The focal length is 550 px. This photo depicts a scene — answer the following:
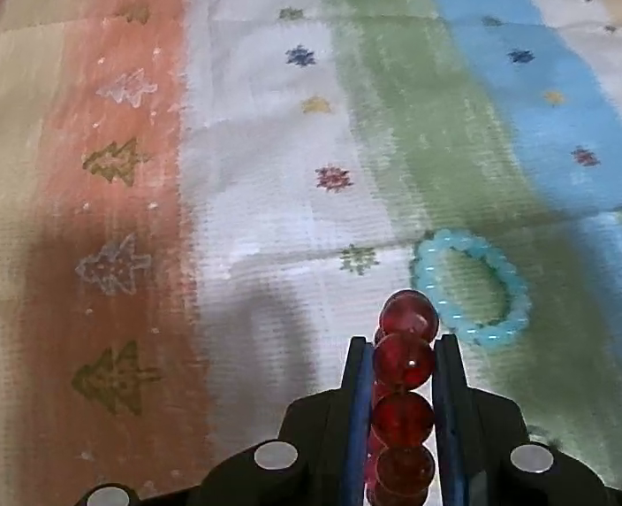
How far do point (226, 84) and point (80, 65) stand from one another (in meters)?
0.115

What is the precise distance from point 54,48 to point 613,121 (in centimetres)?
45.2

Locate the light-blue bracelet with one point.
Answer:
[512,299]

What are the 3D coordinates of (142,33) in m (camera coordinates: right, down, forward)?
(-0.136, -0.166, 0.384)

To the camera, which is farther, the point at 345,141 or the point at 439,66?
the point at 439,66

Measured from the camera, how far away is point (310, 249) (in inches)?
11.62

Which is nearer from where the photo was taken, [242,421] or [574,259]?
[242,421]

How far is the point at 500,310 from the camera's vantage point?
0.928 ft

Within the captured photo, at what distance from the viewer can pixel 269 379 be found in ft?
0.829

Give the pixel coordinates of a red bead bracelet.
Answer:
(405, 417)

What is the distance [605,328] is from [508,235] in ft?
0.270

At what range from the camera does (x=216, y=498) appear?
2.68 inches

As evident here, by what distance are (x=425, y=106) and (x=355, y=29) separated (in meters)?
0.098

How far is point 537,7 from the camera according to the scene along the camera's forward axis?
471 millimetres

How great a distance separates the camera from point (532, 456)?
7.1 centimetres

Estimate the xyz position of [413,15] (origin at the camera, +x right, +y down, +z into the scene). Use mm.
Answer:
(84, -205, 431)

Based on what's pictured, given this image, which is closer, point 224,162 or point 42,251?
point 42,251

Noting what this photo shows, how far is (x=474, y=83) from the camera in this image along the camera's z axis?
39.0 centimetres

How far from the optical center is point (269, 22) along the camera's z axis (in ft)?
1.329

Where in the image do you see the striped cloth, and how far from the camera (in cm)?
(232, 171), 31.9 cm
